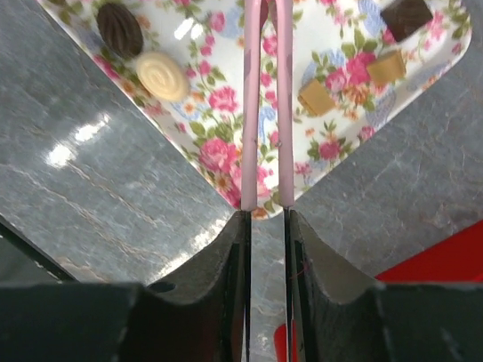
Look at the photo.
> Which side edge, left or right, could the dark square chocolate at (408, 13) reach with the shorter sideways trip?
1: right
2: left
1
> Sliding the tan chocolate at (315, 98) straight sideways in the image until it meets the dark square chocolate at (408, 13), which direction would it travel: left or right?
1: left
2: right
2
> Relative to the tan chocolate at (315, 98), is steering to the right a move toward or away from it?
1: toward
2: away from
1
